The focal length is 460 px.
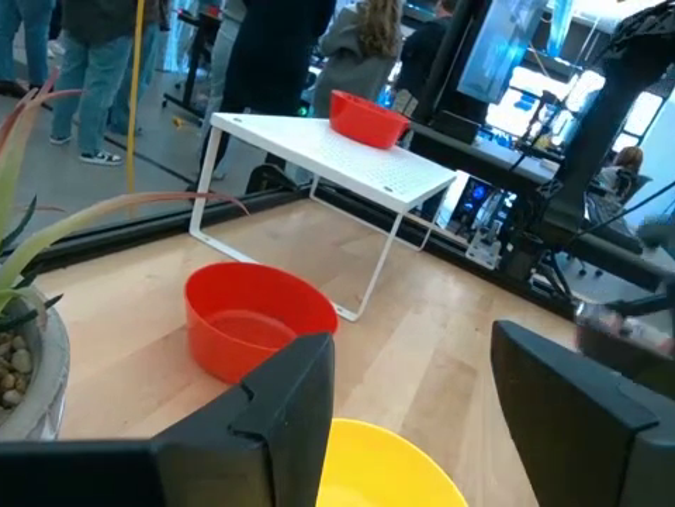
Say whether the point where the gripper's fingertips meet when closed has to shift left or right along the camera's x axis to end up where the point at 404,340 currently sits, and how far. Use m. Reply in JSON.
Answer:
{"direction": "right", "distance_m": 0.052}

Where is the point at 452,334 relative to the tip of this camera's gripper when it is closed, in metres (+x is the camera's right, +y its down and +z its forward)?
(0.114, 0.072, 0.402)

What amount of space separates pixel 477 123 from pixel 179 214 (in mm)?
875

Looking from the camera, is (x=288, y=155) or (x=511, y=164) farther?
(x=511, y=164)

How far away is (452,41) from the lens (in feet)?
3.431

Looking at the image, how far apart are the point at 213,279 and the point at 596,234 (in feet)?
3.319

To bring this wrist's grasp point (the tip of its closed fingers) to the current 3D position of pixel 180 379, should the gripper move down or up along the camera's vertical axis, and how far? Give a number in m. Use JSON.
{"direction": "down", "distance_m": 0.066}

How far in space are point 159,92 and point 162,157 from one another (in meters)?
1.118

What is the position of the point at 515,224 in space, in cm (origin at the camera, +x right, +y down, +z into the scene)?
(28.6, -4.6, 71.5)

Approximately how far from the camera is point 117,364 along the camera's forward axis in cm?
31.3

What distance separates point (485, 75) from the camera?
1.110 metres

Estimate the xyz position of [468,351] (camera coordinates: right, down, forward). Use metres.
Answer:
(0.144, 0.107, 0.488)

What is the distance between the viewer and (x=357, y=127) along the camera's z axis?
2.017 ft

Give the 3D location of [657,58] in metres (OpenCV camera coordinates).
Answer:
(0.418, -0.255, 0.567)

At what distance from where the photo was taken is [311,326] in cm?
39.2

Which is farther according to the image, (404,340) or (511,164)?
(511,164)

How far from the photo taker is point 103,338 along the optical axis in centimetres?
33.0

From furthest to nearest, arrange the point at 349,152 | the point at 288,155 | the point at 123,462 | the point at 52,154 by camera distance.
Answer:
the point at 52,154 → the point at 349,152 → the point at 288,155 → the point at 123,462

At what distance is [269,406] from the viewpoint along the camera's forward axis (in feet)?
0.221

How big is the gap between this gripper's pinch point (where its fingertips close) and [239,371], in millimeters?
232

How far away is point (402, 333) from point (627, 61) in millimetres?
474

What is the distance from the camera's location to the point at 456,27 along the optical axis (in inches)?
40.70

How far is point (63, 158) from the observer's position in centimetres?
244.0

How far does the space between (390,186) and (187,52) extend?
11.023ft

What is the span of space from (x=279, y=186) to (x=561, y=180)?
0.445m

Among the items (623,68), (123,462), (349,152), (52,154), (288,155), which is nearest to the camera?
(123,462)
